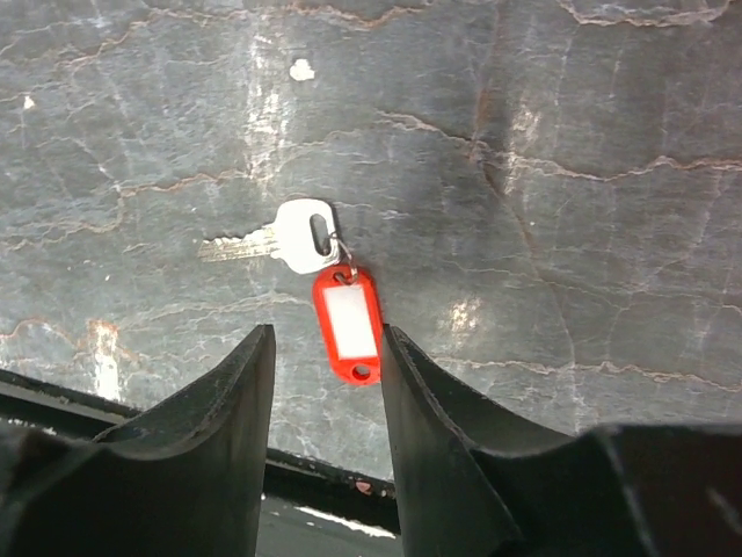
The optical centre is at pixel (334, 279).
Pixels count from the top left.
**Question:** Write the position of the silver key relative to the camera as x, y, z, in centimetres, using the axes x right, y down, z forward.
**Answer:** [-1.7, -1.3, 17.1]

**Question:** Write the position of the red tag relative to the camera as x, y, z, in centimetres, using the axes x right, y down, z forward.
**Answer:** [0.5, 1.0, 17.3]

